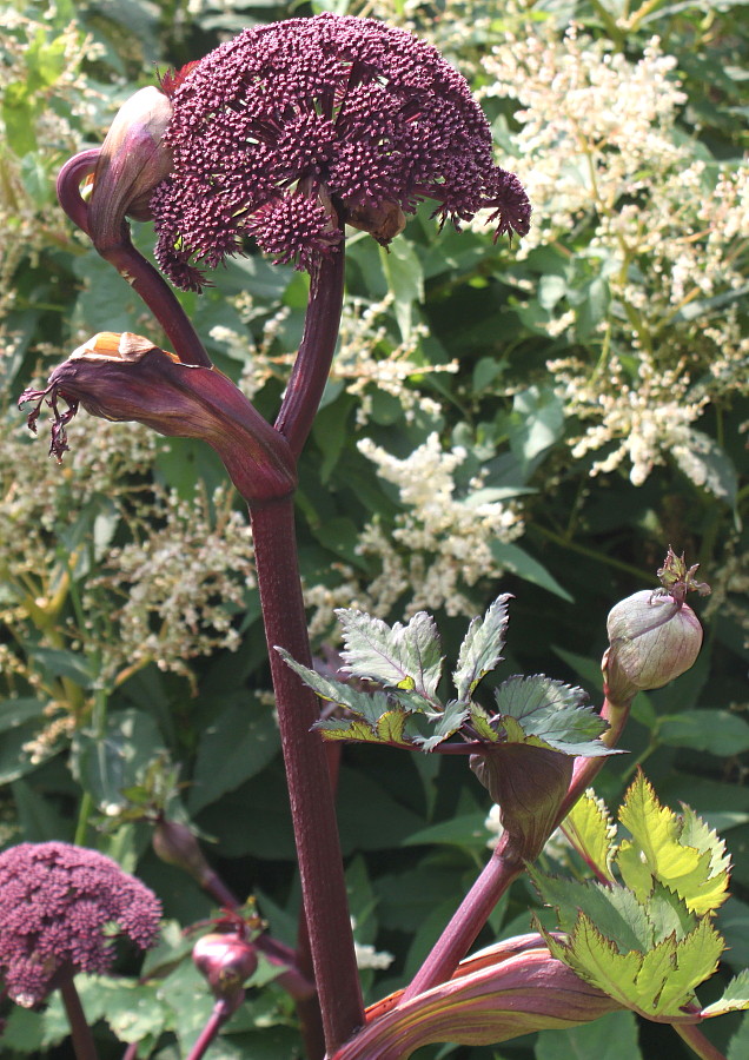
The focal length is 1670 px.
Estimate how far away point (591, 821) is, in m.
0.620
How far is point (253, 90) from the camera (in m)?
0.554
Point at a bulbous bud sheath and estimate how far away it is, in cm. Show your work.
Location: (130, 166)
Opposite edges: (100, 251), (157, 88)
Apparent size = sqrt((157 - 100)^2 + (251 - 88)^2) = 173 px
True size: about 5.9 cm
Distance from the camera = focal length * true size / apparent size = 1670 * 5.9 / 173 = 57.0 cm
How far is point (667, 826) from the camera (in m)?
0.593
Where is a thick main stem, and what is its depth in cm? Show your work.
Location: (306, 775)
Opposite edges: (269, 502), (344, 1039)
Apparent size = sqrt((344 - 269)^2 + (1039 - 502)^2) = 542 px
True size: about 19.4 cm
Distance from the camera = focal length * true size / apparent size = 1670 * 19.4 / 542 = 59.8 cm
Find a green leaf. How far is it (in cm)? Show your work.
Location: (641, 969)
Opposite edges: (554, 955), (711, 974)
Apparent size = sqrt((711 - 554)^2 + (974 - 955)^2) = 158 px
True size: about 5.2 cm
Distance from the camera = focal length * true size / apparent size = 1670 * 5.2 / 158 = 55.0 cm
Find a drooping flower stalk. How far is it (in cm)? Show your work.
Location: (131, 263)
Opposite edges: (63, 166), (209, 366)
Apparent size = sqrt((209 - 63)^2 + (366 - 166)^2) = 248 px
True size: about 8.7 cm
Distance from the camera = focal length * true size / apparent size = 1670 * 8.7 / 248 = 58.6 cm
